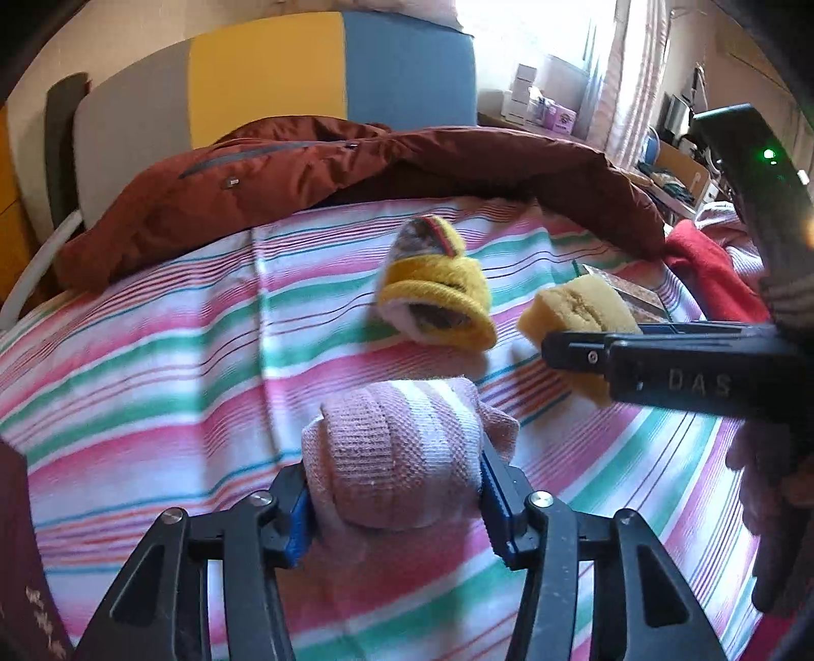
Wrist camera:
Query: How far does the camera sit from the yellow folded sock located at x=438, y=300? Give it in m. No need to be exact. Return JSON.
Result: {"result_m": 0.15}
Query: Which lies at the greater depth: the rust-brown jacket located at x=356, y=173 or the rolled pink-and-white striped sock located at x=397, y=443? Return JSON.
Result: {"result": "rust-brown jacket"}
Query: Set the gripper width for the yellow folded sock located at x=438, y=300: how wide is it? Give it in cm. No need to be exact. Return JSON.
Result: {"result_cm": 6}
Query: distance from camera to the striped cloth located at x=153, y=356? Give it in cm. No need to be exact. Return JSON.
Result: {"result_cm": 15}
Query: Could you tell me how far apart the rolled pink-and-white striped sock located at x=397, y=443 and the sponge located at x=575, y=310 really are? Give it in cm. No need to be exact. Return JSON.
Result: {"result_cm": 12}
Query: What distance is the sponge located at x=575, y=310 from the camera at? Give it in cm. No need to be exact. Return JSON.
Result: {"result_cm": 15}
